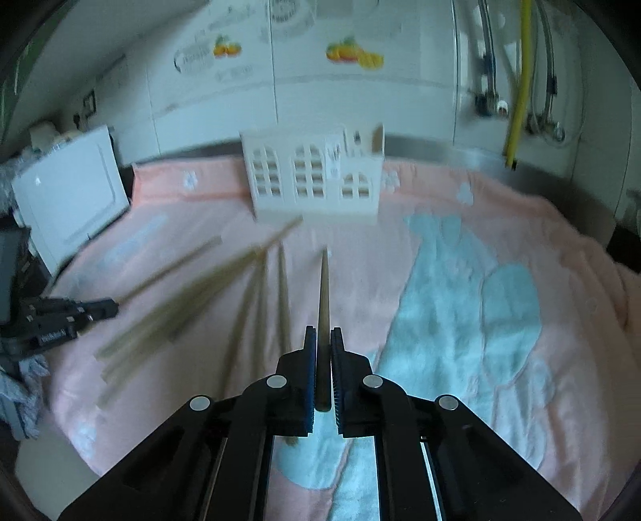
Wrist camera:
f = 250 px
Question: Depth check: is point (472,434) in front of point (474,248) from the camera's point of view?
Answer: Yes.

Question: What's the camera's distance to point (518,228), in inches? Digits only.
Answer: 12.7

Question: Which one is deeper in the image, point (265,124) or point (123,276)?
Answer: point (265,124)

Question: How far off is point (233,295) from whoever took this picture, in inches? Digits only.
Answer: 9.9

